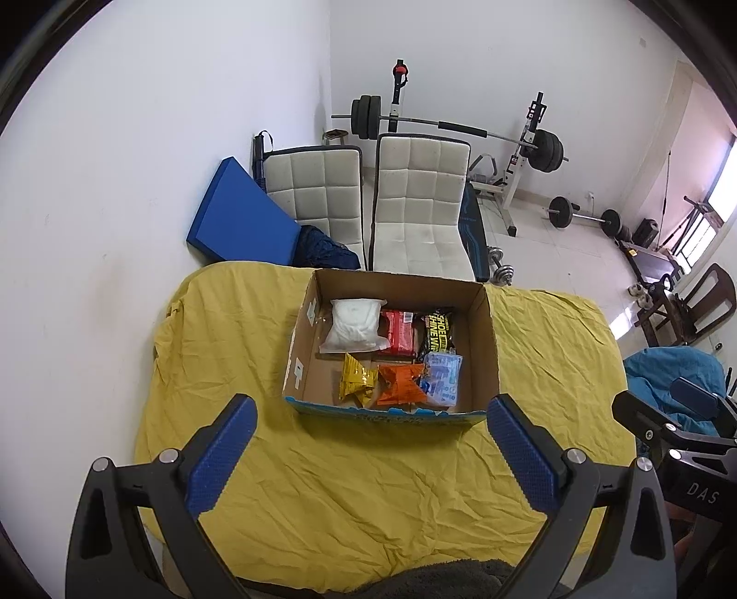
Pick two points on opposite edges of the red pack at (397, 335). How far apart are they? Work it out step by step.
Actual span ≈ 8.7 cm
Opposite edges: (397, 310), (397, 354)
Span in the image = 354 - 310 = 44 px
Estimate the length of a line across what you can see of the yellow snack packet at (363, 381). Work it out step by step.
Actual span ≈ 5.8 cm
Opposite edges: (341, 376), (375, 385)
Span in the image = √((375 - 341)² + (385 - 376)²) = 35 px
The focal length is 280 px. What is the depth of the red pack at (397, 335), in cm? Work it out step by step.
Distance from the camera = focal length × actual span / span in the image = 280 × 8.7 / 44 = 55.4 cm
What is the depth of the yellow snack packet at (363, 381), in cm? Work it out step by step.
Distance from the camera = focal length × actual span / span in the image = 280 × 5.8 / 35 = 46.4 cm
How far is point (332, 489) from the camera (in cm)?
39.5
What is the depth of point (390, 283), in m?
0.527
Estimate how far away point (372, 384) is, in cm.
46.0
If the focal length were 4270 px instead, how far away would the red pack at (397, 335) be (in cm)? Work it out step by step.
Distance from the camera = focal length × actual span / span in the image = 4270 × 8.7 / 44 = 844.3 cm
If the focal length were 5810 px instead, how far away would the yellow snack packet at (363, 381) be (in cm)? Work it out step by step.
Distance from the camera = focal length × actual span / span in the image = 5810 × 5.8 / 35 = 962.8 cm
